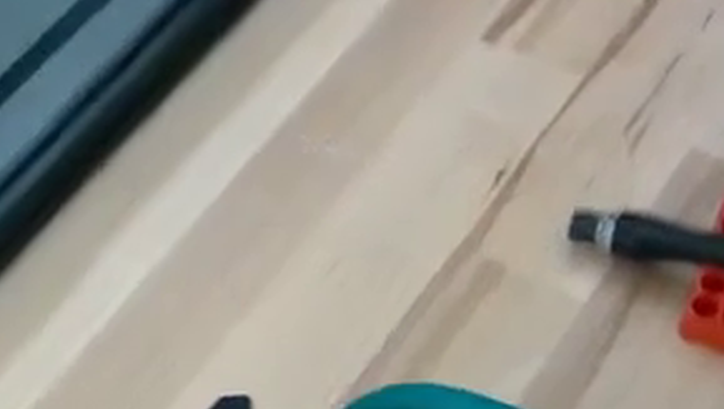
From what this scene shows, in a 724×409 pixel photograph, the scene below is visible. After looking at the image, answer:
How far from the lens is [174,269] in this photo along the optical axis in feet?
0.941

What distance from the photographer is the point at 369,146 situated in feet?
1.013

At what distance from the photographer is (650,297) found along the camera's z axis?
259mm

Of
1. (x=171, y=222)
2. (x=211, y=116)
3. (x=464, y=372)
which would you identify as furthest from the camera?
(x=211, y=116)

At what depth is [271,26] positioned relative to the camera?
355 mm

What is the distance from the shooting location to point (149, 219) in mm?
302

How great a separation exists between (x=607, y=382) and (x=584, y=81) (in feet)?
0.386

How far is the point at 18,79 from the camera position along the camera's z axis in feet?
5.320

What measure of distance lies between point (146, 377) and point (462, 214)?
120 mm

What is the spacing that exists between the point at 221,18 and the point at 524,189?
151 millimetres

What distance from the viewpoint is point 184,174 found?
31.3 centimetres

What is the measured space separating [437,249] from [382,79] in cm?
8.3

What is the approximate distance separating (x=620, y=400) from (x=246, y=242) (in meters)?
0.132

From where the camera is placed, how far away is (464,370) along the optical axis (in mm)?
251

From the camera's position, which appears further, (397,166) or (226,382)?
(397,166)

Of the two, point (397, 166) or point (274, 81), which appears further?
point (274, 81)

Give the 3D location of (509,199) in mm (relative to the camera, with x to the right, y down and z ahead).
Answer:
(48, -1, 287)

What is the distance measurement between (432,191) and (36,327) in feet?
0.492

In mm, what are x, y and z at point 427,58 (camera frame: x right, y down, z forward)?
(24, -55, 331)

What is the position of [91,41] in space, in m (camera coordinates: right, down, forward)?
(-0.558, -0.338, 1.655)

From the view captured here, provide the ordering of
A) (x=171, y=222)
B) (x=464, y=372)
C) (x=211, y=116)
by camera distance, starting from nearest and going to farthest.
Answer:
1. (x=464, y=372)
2. (x=171, y=222)
3. (x=211, y=116)

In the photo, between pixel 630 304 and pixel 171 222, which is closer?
pixel 630 304

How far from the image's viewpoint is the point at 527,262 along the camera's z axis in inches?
10.67
